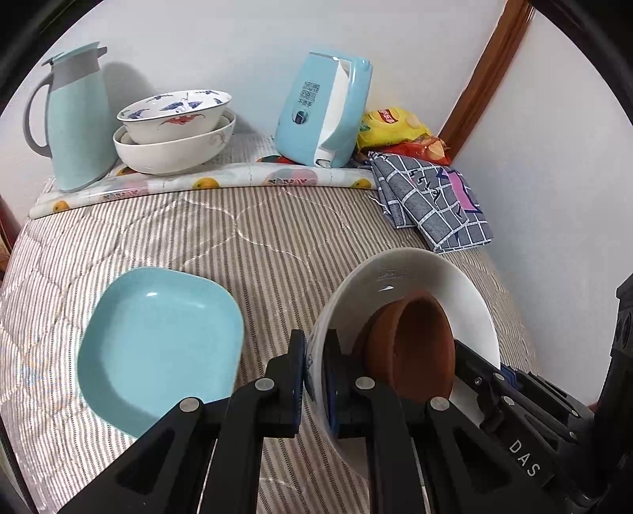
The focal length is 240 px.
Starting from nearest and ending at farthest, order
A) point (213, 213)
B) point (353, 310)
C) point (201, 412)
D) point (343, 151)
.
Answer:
1. point (201, 412)
2. point (353, 310)
3. point (213, 213)
4. point (343, 151)

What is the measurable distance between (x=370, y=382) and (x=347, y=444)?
0.03m

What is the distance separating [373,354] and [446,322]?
0.06 m

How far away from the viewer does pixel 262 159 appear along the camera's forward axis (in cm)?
37.4

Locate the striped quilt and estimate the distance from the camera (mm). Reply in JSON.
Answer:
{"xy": [245, 245], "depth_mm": 270}

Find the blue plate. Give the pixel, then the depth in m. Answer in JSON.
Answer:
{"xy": [158, 348], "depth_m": 0.174}

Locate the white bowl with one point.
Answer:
[419, 285]

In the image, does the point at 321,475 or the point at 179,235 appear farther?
the point at 179,235

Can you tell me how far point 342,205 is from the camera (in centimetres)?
35.9

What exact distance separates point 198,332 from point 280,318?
0.266 feet

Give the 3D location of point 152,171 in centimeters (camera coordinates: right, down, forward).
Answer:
(-21.4, -13.9, 25.2)

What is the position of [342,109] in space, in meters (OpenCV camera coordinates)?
(0.039, -0.216, 0.262)

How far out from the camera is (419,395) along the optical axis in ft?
0.37

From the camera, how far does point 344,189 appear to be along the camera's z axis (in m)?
0.38

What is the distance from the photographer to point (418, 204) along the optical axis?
325 millimetres

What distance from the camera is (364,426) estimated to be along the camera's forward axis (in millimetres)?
65

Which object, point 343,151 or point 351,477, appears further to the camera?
point 343,151

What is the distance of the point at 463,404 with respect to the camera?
0.11 metres

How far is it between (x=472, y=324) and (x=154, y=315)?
0.823 feet

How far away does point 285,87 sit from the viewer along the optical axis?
1.201 feet

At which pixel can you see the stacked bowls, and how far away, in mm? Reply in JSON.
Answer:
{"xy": [174, 131], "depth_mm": 228}
